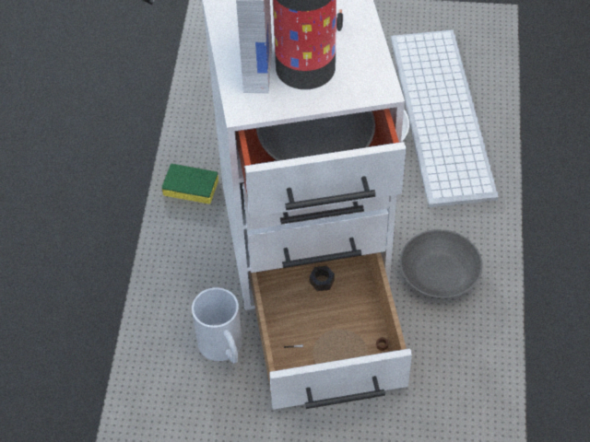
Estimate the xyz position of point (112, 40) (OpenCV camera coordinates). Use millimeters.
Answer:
(-547, -544, 3584)

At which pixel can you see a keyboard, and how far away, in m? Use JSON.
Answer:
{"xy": [442, 120], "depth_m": 2.299}

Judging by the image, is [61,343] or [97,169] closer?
[61,343]

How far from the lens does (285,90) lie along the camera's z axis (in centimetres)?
171.8

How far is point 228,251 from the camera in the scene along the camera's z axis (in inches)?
84.57

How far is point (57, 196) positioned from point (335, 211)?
1593 millimetres

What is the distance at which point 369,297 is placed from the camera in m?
2.070

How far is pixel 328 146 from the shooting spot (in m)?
1.801

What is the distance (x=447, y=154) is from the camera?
2.249m

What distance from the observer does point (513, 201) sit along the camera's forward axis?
220.3 cm

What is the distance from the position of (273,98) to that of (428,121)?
0.655m

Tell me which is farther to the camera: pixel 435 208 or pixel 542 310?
pixel 542 310

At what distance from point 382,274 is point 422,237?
6.51 inches

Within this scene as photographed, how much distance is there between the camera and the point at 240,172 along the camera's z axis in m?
1.784

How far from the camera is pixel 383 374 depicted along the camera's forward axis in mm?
1918

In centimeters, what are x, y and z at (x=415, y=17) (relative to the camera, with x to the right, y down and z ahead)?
(25.1, -42.4, 248.7)

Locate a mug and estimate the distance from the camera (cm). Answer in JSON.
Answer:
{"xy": [216, 313], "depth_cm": 203.1}

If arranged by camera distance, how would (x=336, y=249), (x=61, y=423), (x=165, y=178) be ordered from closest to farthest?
(x=336, y=249), (x=165, y=178), (x=61, y=423)

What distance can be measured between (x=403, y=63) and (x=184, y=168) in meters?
0.503
